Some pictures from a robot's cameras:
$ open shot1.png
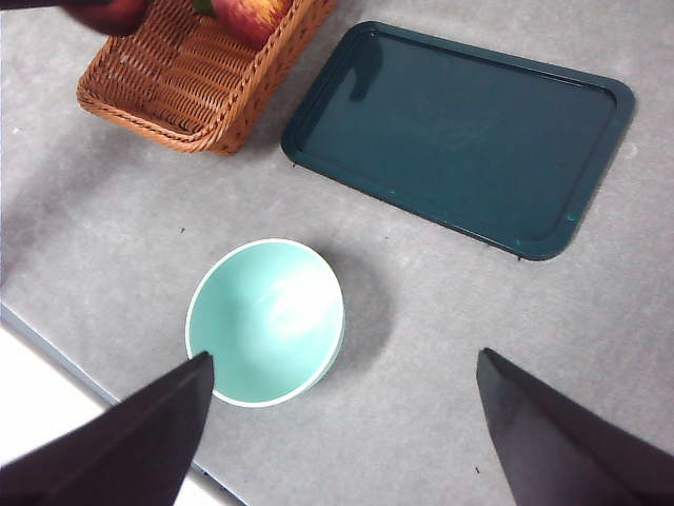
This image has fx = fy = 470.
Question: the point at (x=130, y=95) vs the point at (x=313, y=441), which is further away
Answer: the point at (x=130, y=95)

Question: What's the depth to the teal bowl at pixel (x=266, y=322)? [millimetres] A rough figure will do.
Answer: approximately 391 millimetres

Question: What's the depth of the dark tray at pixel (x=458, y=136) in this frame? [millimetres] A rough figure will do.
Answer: approximately 401 millimetres

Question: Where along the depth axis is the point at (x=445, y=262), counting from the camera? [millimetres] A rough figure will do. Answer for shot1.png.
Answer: approximately 370 millimetres

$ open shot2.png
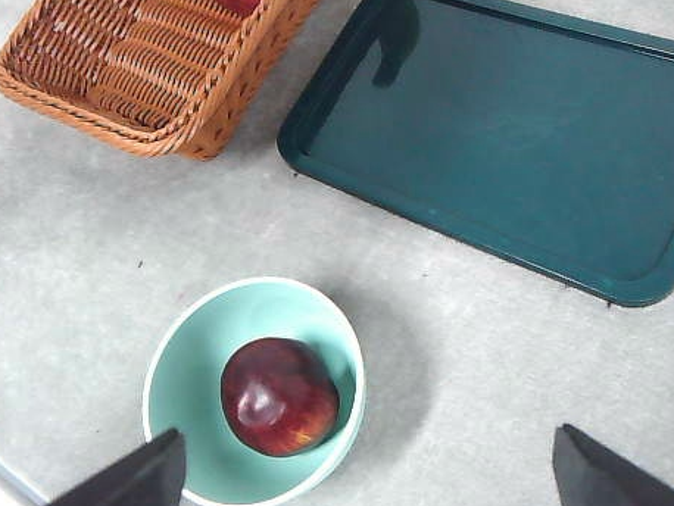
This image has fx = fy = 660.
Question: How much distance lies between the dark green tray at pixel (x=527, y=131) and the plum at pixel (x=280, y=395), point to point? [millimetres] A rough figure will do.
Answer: approximately 218 millimetres

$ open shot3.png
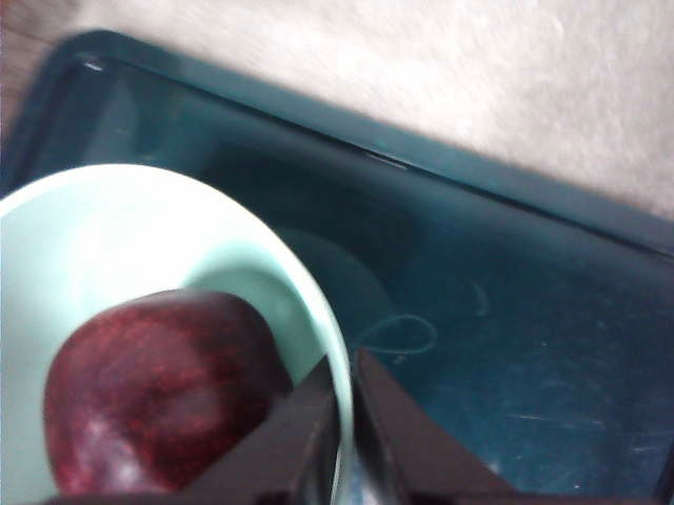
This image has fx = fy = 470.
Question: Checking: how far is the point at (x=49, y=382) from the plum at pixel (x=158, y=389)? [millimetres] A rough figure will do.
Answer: approximately 29 millimetres

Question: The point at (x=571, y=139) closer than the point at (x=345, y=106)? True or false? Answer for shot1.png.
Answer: true

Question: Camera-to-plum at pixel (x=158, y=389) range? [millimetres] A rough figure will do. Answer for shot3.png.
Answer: approximately 105 millimetres

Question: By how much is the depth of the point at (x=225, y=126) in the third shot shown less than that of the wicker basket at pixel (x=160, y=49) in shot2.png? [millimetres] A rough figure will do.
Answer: 349 millimetres

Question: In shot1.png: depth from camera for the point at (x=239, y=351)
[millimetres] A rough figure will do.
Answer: approximately 368 millimetres

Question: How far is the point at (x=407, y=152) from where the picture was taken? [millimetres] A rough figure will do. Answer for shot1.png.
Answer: approximately 410 millimetres

